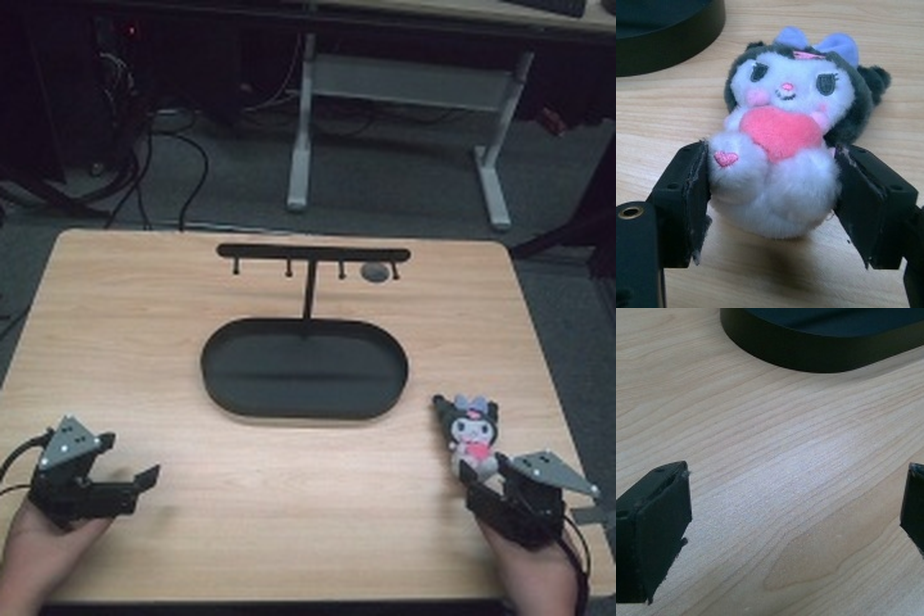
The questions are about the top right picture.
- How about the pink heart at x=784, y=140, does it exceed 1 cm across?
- Yep.
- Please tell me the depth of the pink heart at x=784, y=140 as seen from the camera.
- Approx. 9.1 cm.
